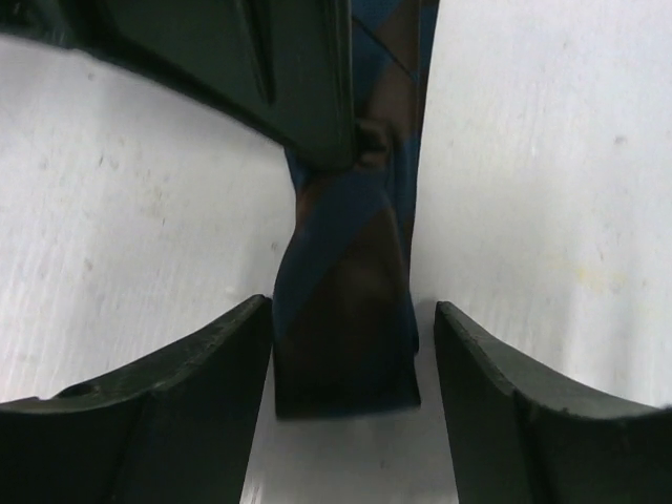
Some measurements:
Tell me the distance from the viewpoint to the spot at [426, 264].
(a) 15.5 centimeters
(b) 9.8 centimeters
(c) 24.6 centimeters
(a)
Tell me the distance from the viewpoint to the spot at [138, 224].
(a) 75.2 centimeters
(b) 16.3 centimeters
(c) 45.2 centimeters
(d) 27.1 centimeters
(b)
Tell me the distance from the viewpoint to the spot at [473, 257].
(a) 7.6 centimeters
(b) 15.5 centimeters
(b)
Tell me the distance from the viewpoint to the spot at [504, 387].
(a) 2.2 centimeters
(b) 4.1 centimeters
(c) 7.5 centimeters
(c)
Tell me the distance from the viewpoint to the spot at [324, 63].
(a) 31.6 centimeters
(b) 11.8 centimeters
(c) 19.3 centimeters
(b)
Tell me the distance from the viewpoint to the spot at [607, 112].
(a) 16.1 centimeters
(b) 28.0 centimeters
(a)
